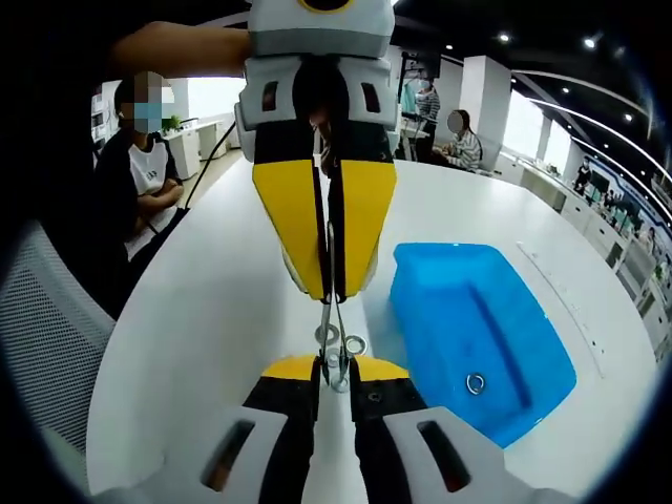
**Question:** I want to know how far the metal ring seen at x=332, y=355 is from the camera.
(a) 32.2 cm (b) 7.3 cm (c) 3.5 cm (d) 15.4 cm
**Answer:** d

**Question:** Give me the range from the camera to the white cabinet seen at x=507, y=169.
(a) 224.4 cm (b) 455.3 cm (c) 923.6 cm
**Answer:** a

